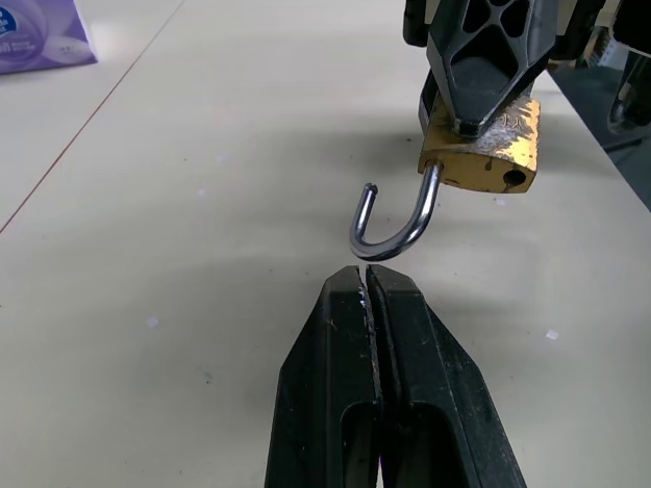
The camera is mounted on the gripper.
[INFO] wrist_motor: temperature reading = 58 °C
What depth would a depth sensor at the camera report for point (550, 362) (centimeters)? -> 18
farther from camera: the brass padlock at (481, 151) or point (301, 266)? -> point (301, 266)
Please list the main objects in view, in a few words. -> Padlock, two black grippers, purple package, pale tabletop.
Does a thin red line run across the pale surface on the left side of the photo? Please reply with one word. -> Yes
i need the depth for point (43, 202)
Answer in centimeters. -> 24
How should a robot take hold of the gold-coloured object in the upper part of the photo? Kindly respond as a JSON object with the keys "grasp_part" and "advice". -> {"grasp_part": "curved metal shackle", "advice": "Close the jaws gently around the shackle and secure the grip before the other gripper releases the body."}
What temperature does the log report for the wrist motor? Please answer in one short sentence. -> The log reports a wrist motor temperature of 58 °C.
i need the depth for point (377, 317)
Answer in centimeters. -> 7
